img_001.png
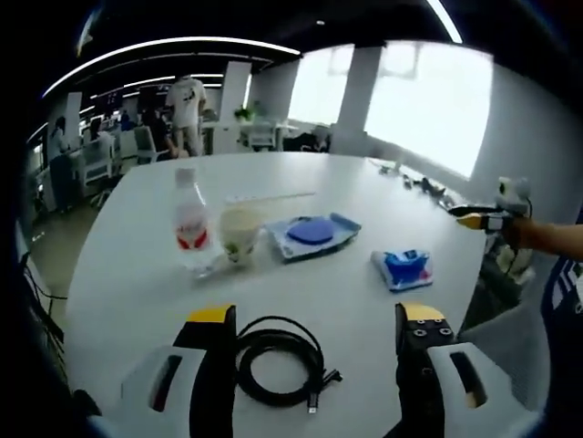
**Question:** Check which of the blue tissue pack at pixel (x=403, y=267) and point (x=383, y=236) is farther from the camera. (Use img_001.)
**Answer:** point (x=383, y=236)

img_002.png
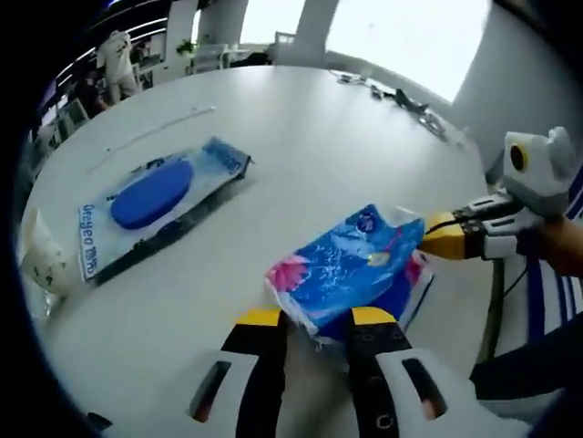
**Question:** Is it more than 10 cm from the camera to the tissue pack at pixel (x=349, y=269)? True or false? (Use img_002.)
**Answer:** true

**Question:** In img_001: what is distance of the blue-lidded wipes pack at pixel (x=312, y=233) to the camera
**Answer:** approximately 42.3 cm

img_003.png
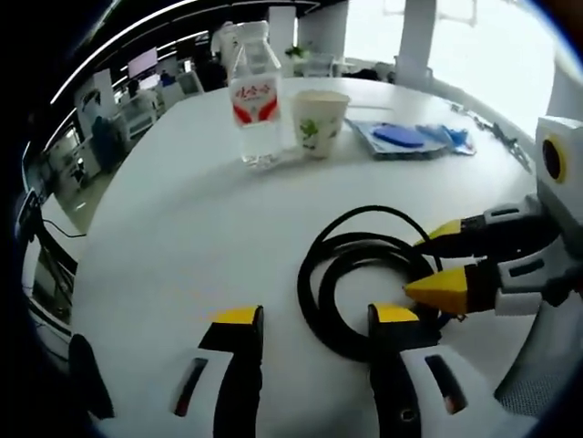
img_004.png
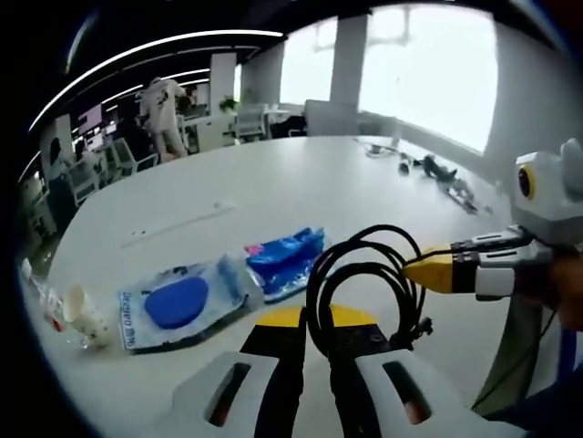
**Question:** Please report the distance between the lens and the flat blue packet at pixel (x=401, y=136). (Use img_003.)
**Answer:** approximately 29.2 cm

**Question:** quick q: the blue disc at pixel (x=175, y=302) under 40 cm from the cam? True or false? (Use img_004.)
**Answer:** true

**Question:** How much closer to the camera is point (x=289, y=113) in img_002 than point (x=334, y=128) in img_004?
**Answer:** 92.3 cm

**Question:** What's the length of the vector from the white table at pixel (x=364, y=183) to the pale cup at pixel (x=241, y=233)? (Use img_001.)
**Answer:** approximately 74.5 cm

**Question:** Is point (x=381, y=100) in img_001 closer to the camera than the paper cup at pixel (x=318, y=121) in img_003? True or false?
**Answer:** false

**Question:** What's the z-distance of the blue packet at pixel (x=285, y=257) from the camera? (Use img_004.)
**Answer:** approximately 27.9 cm

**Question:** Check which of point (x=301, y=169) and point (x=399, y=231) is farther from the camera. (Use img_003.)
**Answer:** point (x=301, y=169)

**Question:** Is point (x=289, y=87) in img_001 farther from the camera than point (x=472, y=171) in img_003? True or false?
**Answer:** true

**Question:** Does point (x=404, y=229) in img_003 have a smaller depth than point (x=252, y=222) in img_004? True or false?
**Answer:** true

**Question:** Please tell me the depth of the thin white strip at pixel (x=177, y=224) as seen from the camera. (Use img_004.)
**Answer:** approximately 35.6 cm

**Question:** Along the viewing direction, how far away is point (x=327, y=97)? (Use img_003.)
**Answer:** approximately 20.3 cm

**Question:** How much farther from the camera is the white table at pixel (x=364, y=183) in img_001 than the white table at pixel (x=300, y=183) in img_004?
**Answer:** 34.4 cm

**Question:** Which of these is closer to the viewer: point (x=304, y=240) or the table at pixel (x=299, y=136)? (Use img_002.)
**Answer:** point (x=304, y=240)

